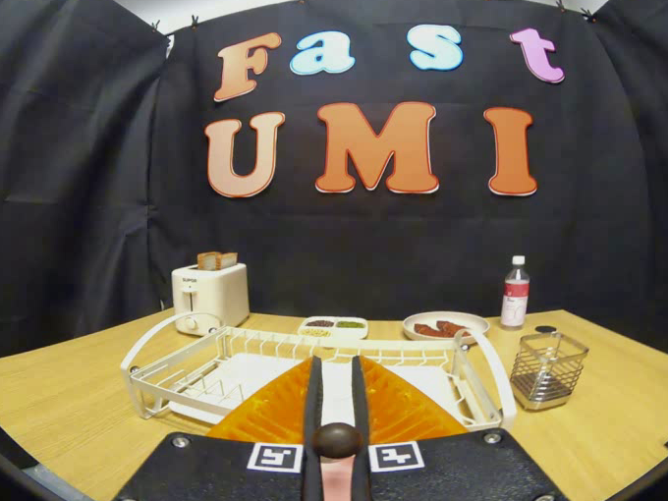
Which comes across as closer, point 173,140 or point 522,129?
point 522,129

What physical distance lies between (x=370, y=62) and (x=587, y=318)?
1.17 metres

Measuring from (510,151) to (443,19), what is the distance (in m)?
0.62

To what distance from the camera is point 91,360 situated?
44.8 cm

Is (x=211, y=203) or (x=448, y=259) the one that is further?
(x=211, y=203)

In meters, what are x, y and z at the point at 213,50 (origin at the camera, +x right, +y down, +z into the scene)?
(-0.482, -0.894, 0.971)

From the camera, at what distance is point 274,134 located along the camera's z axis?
36.55 inches

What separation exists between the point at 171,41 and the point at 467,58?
125.5 centimetres

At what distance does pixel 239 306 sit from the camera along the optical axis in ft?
2.42

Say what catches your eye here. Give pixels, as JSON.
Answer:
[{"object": "white dish rack", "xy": [158, 375]}, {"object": "pink spoon", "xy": [337, 469]}]

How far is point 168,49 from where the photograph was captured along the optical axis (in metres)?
0.99

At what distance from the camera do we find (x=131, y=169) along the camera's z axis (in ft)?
3.00

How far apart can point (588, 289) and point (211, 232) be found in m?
1.22

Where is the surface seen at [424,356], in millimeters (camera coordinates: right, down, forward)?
(157, 214, 520)

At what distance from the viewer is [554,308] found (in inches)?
30.93

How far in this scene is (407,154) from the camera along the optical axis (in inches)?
33.67

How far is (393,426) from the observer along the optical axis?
0.08 metres
